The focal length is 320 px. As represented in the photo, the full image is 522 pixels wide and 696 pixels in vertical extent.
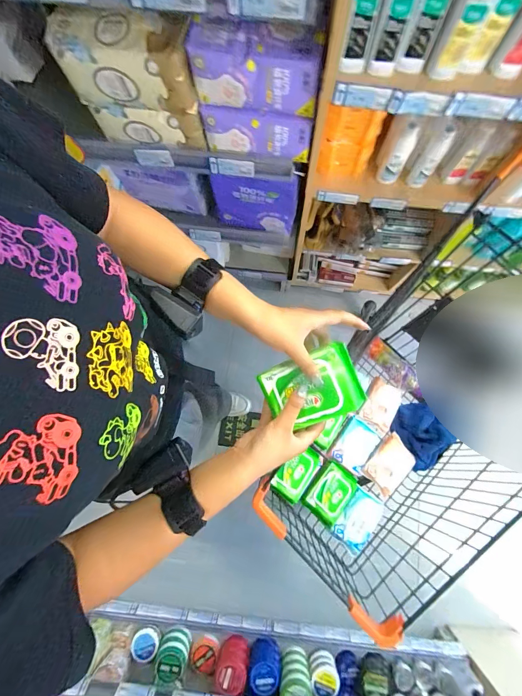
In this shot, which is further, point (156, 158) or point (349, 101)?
point (156, 158)

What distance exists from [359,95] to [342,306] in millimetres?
978

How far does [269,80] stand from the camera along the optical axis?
47.7 centimetres

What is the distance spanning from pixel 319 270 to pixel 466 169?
0.668 m

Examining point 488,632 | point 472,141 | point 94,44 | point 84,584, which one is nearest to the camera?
point 84,584

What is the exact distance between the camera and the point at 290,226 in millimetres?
885

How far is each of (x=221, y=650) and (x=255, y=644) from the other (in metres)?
0.107

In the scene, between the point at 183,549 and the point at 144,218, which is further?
the point at 183,549

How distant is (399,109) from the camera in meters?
0.476

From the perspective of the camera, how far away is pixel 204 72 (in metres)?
0.488

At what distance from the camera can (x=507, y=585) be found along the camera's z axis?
4.484ft

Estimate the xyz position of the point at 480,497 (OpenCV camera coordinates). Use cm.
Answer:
(43.7, 29.2, 64.0)

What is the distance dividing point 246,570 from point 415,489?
939 millimetres

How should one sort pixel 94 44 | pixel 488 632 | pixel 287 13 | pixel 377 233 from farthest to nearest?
pixel 488 632, pixel 377 233, pixel 94 44, pixel 287 13

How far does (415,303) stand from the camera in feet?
2.515

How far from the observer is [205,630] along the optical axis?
1136 millimetres

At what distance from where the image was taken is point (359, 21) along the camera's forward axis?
15.48 inches

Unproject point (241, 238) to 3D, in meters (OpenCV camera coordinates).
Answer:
(-0.057, -0.346, 0.979)

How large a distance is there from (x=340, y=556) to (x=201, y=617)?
2.221ft

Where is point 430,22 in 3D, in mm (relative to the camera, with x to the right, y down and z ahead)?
(228, -440, 389)

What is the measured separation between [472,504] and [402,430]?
0.263 m

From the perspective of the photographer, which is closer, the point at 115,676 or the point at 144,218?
the point at 144,218

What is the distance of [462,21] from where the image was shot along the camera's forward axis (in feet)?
1.217
